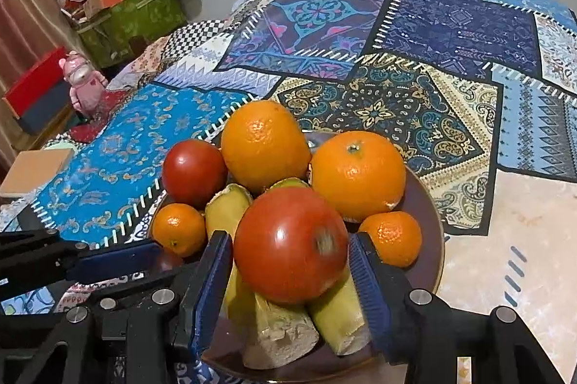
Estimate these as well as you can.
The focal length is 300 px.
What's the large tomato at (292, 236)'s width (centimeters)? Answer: About 4.5cm
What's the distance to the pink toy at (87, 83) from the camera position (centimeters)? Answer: About 76.3cm
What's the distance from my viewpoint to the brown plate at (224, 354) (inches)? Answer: About 5.2in
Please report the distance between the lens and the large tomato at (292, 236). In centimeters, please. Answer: About 10.7cm
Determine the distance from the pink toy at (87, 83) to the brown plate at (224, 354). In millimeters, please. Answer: About 938mm
